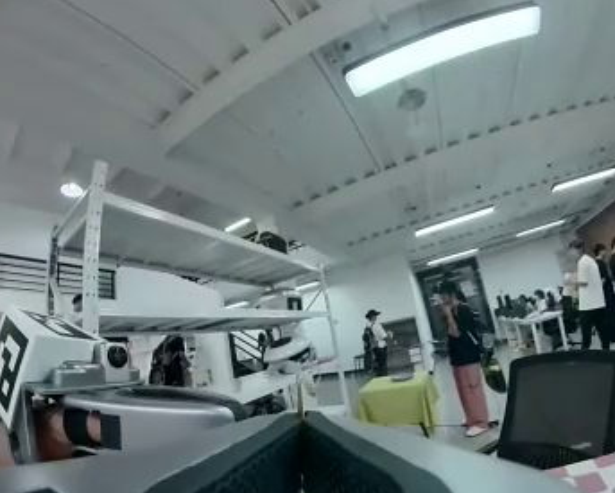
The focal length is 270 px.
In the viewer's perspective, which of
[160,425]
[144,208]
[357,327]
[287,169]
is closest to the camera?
[160,425]

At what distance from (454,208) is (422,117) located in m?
2.394

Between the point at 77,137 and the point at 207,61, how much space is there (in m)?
1.017

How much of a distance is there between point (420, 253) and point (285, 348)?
380.4 centimetres

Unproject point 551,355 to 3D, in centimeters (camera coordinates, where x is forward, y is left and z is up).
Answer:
(75.8, -91.4, -37.7)

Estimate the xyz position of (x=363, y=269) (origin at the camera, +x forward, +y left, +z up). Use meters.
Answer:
(4.878, -1.015, -0.415)

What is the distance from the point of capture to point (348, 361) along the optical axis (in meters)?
4.754

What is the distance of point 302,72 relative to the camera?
1.715 metres

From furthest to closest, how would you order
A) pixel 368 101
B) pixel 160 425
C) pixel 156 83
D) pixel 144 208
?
pixel 368 101
pixel 156 83
pixel 144 208
pixel 160 425

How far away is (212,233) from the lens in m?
1.359

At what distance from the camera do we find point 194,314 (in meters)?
1.075

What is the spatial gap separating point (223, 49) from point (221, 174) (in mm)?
1204

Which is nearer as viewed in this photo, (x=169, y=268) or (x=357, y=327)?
(x=169, y=268)

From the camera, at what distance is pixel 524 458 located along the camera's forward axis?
2.145ft

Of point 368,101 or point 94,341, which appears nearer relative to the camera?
point 94,341

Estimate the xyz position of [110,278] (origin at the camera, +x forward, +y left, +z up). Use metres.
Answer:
(6.271, 5.276, -0.740)

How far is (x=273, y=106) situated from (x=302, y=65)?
39.3 cm

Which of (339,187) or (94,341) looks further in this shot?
(339,187)

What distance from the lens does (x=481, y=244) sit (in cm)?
473.0

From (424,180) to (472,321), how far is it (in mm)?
1792

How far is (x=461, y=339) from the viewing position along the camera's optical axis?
7.349 ft

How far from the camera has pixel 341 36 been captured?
1490mm

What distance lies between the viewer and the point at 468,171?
3177 millimetres
